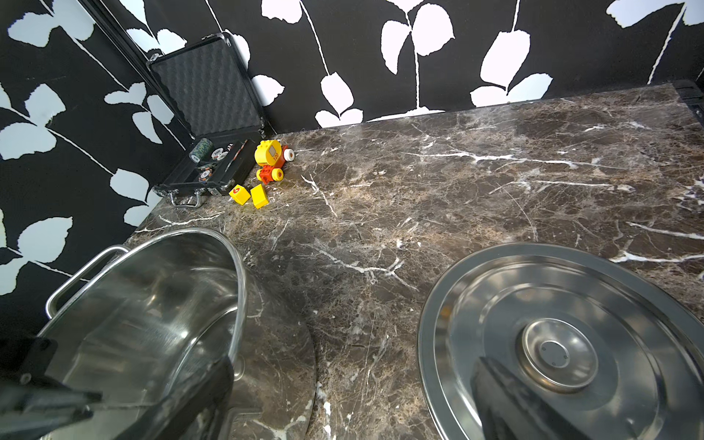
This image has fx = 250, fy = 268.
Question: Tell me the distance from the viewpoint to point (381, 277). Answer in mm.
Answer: 353 millimeters

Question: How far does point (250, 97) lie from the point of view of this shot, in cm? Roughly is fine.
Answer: 62 centimeters

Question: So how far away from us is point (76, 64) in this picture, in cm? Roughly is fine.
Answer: 56 centimeters

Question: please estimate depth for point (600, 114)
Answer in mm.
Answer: 403 millimeters

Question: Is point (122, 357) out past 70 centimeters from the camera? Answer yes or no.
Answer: no

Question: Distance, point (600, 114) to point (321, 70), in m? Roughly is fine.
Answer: 0.52 meters

